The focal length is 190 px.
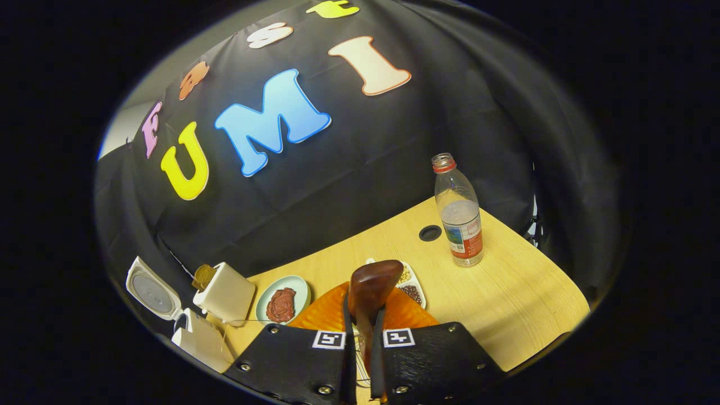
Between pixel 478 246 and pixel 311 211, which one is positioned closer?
pixel 478 246

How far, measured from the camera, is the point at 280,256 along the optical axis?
0.615 m

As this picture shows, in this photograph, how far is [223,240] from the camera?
569mm

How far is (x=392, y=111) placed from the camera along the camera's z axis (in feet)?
1.504

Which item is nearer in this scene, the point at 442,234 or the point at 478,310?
the point at 478,310

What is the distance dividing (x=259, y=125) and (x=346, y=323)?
0.601m

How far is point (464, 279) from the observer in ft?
0.809

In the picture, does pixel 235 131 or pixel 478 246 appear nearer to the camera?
pixel 478 246

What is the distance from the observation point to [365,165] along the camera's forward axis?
1.692ft

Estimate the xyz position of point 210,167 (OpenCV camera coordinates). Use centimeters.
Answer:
(-54.6, -15.9, 46.6)

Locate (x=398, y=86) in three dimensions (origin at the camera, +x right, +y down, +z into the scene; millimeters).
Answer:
(110, -411, 425)

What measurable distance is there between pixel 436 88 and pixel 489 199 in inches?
17.88

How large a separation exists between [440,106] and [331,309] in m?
0.614

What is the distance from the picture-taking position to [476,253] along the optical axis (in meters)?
0.246

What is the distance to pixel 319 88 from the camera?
1.384 ft

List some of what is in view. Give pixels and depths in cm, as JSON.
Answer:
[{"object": "bottle", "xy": [458, 216], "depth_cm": 21.8}, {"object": "wooden spoon", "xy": [371, 286], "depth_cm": 8.2}]

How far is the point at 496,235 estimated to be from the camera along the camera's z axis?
28.3cm

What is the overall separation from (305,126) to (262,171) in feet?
0.682
